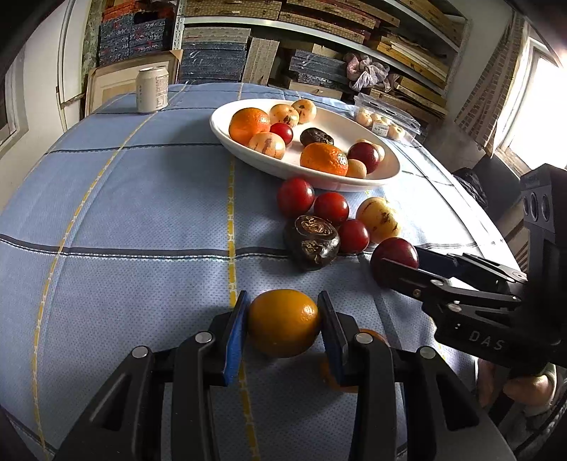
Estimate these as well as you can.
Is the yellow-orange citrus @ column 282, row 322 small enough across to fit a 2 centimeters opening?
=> nope
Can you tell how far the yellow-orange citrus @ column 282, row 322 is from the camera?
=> 94 millimeters
